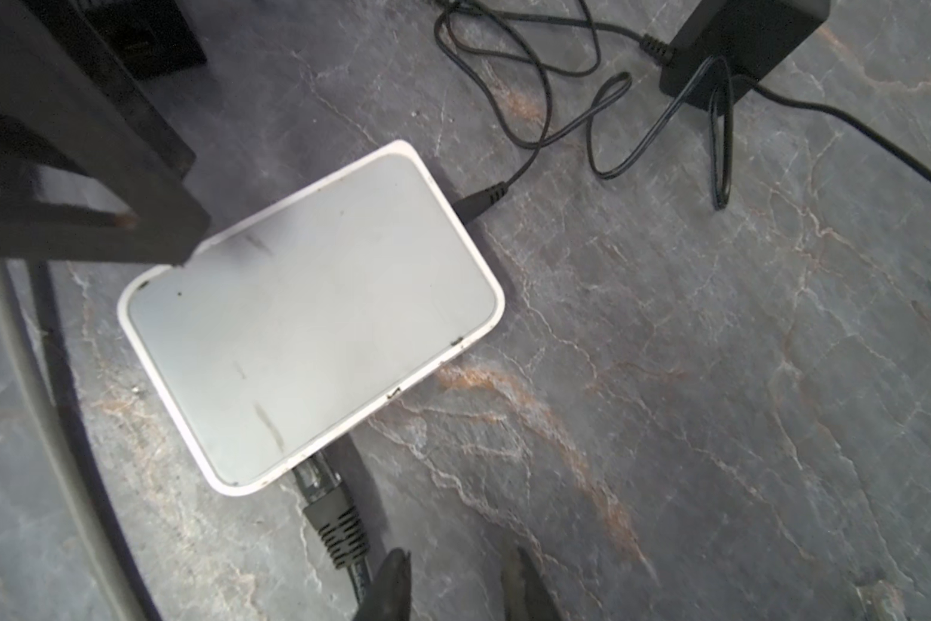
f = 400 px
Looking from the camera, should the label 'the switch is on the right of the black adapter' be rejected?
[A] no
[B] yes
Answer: B
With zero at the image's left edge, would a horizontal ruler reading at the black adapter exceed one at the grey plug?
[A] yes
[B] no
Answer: A
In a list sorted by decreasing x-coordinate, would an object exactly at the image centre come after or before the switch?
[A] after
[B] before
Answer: B
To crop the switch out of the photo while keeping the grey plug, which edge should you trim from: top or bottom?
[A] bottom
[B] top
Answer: B
